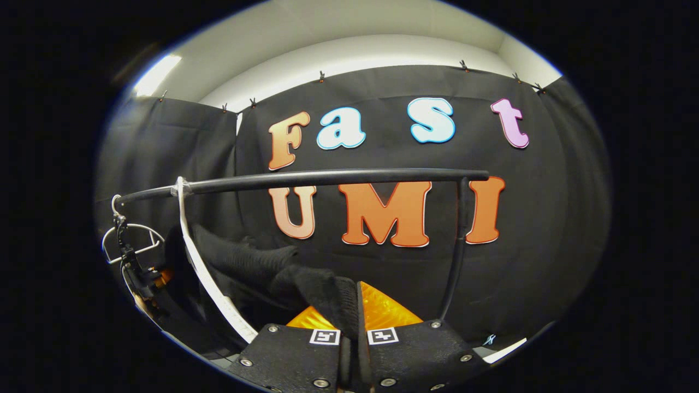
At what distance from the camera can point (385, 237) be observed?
2.226ft

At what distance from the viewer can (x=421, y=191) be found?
0.62 meters

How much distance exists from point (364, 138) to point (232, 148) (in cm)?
100.9

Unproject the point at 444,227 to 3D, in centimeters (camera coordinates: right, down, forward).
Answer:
(36.3, 11.9, 60.0)

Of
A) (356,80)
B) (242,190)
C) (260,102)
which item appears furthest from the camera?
(260,102)

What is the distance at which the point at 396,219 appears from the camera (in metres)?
0.66

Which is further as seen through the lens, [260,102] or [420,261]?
[260,102]

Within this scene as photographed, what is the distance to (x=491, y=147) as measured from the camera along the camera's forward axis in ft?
1.67

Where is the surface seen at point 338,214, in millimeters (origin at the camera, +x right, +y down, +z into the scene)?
(-56, 72, 752)

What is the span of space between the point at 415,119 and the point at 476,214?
1.653 feet

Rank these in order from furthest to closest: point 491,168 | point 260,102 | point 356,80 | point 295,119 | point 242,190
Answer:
point 260,102
point 295,119
point 356,80
point 491,168
point 242,190

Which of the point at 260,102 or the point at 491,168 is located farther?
the point at 260,102

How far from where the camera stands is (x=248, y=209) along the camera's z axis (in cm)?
98.5

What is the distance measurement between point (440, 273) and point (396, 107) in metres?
0.83

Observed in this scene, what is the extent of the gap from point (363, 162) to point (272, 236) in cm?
69.8

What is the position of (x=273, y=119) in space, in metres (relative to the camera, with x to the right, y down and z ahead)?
(-0.487, -0.577, 0.898)

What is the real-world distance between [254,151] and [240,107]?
2.101 feet

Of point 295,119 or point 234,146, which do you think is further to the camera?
point 234,146

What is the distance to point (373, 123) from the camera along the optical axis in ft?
2.23

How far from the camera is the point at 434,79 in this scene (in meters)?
0.56

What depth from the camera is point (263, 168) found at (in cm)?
92.2

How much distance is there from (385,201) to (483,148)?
48.9cm

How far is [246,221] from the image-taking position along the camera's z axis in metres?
1.00
